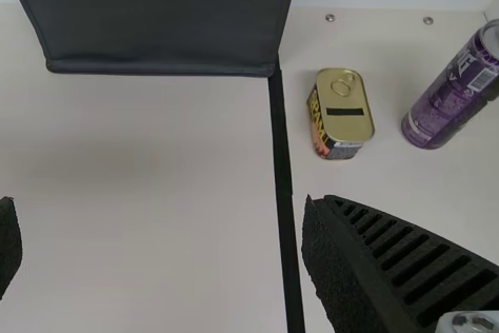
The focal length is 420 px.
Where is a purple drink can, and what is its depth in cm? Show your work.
Location: (491, 61)
Edge pixels: (449, 64), (487, 102)
Size in pixels = √((487 - 449)² + (102 - 64)²) = 54 px
True size ≈ 5.1 cm
Distance = focal length × true size / size in pixels = 420 × 5.1 / 54 = 39.7 cm
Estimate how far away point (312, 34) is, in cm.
57.2
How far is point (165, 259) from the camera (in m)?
0.438
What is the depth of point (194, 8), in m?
0.446
